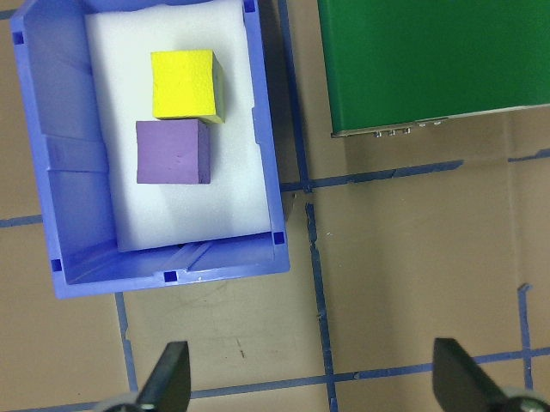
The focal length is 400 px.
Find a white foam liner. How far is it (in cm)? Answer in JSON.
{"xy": [232, 130], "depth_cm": 43.5}
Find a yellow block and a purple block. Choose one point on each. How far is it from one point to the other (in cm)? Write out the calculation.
Yellow block: at (181, 84), depth ≈ 36.9 cm
Purple block: at (173, 151), depth ≈ 37.2 cm
Difference in the image plane ≈ 6.2 cm
Depth difference = 37.2 − 36.9 = 0.3 cm
Total distance = √(difference in the image plane² + depth difference²) = √(6.2² + 0.3²) = 6.2 cm
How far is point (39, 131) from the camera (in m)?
0.331
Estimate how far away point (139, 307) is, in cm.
48.4
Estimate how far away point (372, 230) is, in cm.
47.0
